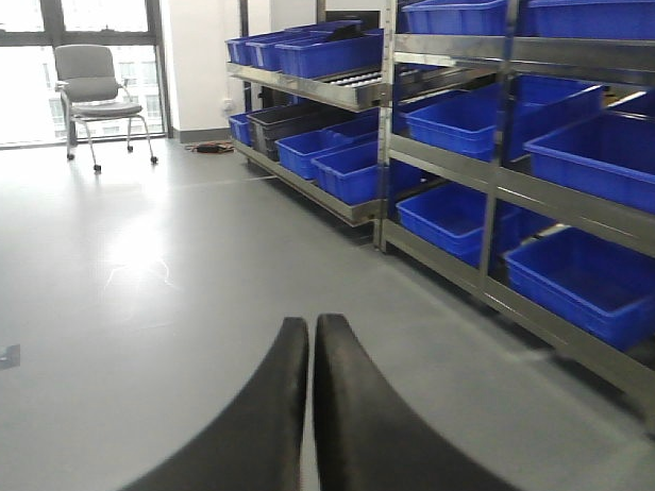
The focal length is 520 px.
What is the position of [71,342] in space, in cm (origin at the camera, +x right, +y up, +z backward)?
(-86.6, -32.9, -179.3)

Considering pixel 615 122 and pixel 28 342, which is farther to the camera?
pixel 28 342

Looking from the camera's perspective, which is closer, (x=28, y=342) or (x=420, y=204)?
(x=28, y=342)

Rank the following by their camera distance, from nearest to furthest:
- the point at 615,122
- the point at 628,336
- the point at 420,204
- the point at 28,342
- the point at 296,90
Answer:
the point at 628,336 → the point at 615,122 → the point at 28,342 → the point at 420,204 → the point at 296,90

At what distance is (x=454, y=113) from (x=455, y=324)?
87.2cm

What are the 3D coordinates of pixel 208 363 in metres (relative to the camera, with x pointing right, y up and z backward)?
(-0.377, -0.376, -1.687)

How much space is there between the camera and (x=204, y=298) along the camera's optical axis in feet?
6.838

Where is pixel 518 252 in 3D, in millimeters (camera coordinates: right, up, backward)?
(636, -22, -1784)

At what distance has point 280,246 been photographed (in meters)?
2.575

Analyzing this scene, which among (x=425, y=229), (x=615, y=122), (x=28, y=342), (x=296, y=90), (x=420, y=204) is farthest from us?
(x=296, y=90)

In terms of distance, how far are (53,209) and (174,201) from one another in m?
0.676

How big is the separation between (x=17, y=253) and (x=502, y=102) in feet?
7.278

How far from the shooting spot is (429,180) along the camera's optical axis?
257.2 centimetres

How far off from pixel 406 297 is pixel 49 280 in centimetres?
149.3

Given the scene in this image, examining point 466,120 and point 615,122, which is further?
point 466,120

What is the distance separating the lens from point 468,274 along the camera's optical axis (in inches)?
76.97

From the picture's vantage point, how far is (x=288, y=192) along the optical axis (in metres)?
3.352

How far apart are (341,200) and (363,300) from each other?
59.6cm

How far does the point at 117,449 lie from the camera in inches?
53.62

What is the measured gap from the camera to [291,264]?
93.70 inches

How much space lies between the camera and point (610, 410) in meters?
1.521

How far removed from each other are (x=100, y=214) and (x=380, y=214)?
161.8 centimetres

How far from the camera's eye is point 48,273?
2274 millimetres
